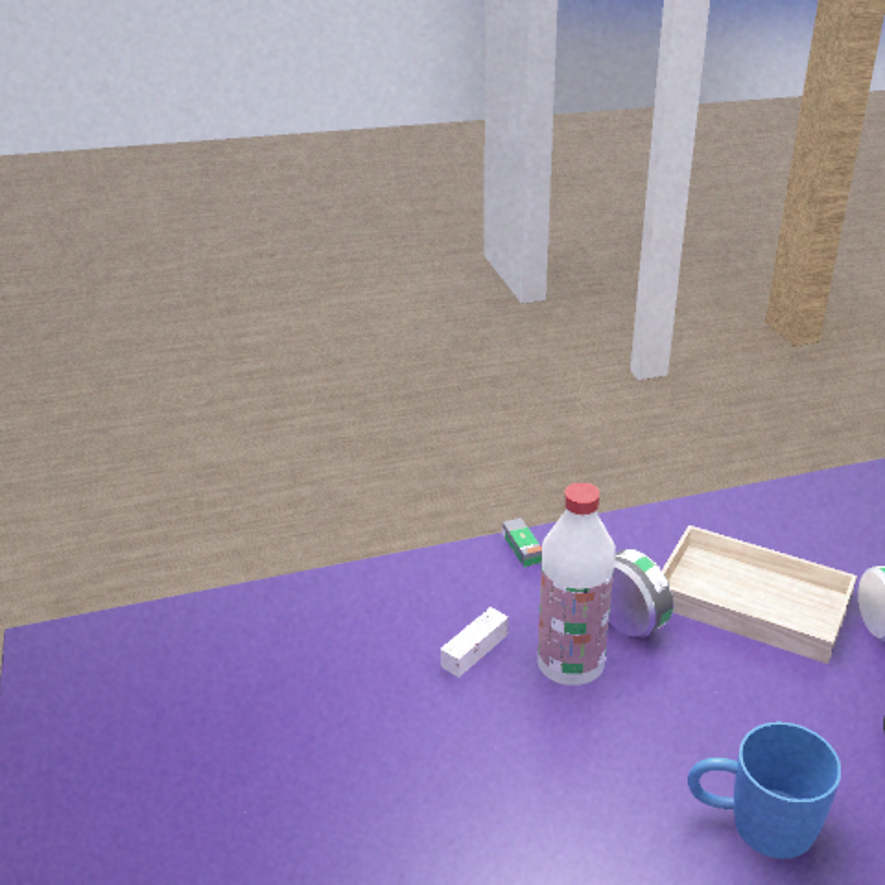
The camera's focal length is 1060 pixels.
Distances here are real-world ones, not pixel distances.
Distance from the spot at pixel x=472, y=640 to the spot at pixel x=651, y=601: 176 millimeters
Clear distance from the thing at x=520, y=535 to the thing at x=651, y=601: 89 millimeters
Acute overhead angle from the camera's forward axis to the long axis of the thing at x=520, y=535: 19°
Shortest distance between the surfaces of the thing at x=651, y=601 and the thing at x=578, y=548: 29 millimeters
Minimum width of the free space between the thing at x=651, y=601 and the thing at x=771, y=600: 23 millimeters
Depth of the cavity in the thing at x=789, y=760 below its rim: 74 millimeters
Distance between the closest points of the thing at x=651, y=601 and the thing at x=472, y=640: 92 millimeters
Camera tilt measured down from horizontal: 33°
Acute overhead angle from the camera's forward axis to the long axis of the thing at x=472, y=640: 42°
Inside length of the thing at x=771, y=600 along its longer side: 177 millimeters
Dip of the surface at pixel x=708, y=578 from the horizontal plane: 0°
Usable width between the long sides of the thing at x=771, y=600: 105 millimeters
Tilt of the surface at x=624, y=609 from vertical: 0°
